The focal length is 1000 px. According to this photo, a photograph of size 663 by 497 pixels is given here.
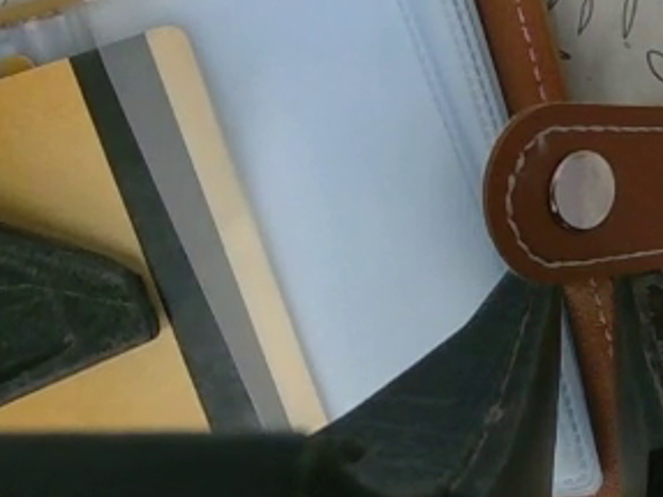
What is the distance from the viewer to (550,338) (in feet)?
0.395

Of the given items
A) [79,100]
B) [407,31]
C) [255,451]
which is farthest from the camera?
[79,100]

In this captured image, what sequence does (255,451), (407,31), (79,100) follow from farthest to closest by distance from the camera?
(79,100) → (407,31) → (255,451)

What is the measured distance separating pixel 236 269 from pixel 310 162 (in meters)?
0.022

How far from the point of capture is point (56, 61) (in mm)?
167

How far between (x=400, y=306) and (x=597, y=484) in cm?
4.1

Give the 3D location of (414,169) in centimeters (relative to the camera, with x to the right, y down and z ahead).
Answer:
(1.3, -1.2, 15.3)

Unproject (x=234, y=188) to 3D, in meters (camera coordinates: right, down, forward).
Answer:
(-0.014, -0.010, 0.166)

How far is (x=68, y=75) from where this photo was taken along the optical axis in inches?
6.57

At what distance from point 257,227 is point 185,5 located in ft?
0.119

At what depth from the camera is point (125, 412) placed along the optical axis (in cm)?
18.1

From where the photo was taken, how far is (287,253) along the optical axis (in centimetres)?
16.6

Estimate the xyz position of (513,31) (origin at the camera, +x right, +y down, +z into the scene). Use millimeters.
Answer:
(26, -31, 142)

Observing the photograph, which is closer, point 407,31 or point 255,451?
point 255,451

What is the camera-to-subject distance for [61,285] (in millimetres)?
168

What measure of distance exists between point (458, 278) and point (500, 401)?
66 millimetres

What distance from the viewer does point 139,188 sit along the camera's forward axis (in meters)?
0.171

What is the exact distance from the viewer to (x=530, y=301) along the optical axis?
11.6 cm

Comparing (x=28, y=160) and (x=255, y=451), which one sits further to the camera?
(x=28, y=160)

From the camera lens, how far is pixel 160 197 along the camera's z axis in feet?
0.558
